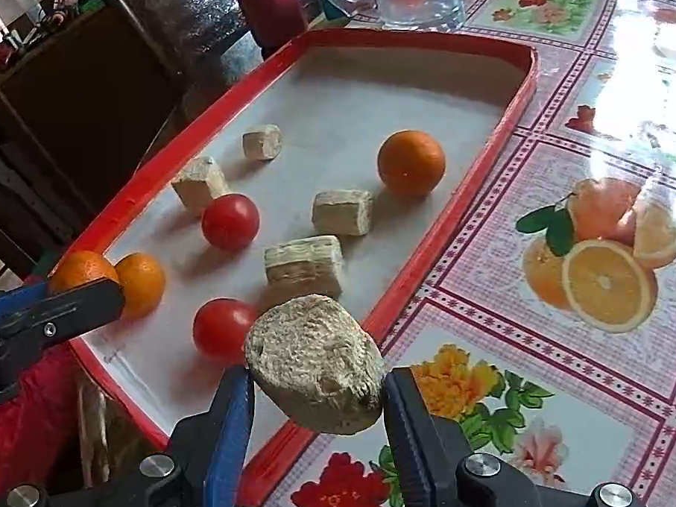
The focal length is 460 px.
> Which border of the frame, left or right, lies furthest from the tomato at [230, 223]?
right
> In the camera view, does sliding the orange at [413, 162] away from the tomato at [230, 223] mean moving it left or right?
right
> If the beige chunk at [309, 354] were knocked directly away from the orange at [413, 162], would it slide toward the right or left edge of the picture?
left
> If the lens is focused on the orange at [413, 162], should I tell the photographer to turn the focus nearer or farther to sharpen the beige chunk?
nearer
> Would it be accurate to say the orange at [413, 162] is farther from the camera than the beige chunk?
yes
